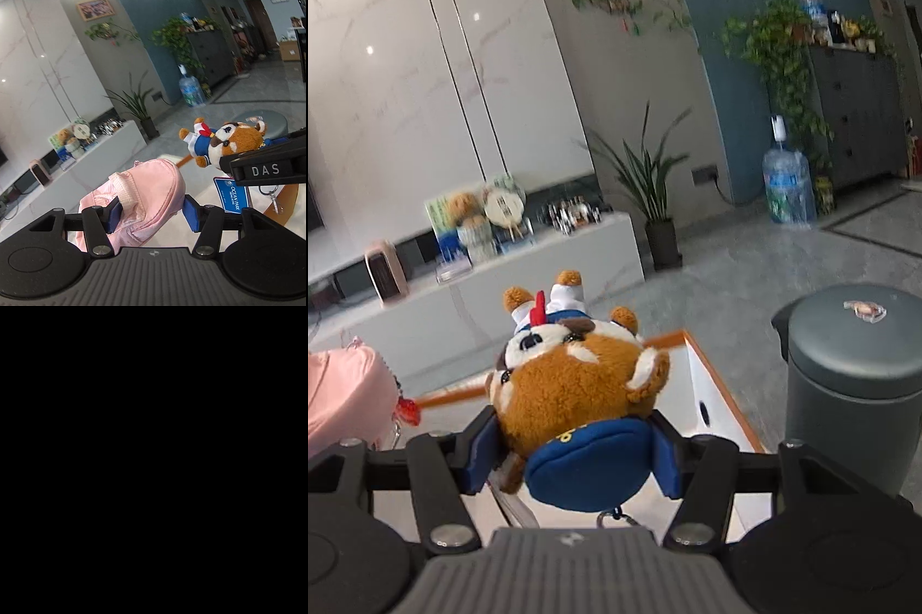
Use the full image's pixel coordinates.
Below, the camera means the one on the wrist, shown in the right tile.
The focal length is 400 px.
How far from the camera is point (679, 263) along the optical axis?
184.5 cm

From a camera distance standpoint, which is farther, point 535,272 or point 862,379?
point 535,272

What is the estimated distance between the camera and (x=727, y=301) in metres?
1.487

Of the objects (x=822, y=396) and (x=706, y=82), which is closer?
(x=822, y=396)

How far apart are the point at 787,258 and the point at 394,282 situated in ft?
5.298

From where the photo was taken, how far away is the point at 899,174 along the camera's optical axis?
2.516 m

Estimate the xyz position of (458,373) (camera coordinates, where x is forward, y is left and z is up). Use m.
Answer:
(1.449, 0.582, -0.249)

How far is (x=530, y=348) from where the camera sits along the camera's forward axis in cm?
12.2

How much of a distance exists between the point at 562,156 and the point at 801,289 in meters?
1.147

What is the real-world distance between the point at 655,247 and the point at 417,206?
3.457 ft

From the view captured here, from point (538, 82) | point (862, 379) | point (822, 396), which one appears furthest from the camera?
point (538, 82)

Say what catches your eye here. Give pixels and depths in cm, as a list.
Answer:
- plush toy [582,383]: 11.2 cm
- orange box [718,383]: 27.9 cm

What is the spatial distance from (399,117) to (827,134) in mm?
2166

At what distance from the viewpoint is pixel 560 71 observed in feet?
5.289

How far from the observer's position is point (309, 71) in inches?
44.97

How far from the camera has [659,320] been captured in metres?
1.480

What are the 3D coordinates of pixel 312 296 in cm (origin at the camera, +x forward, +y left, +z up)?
(144.8, 131.5, 5.8)

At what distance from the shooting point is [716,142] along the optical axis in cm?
207.2
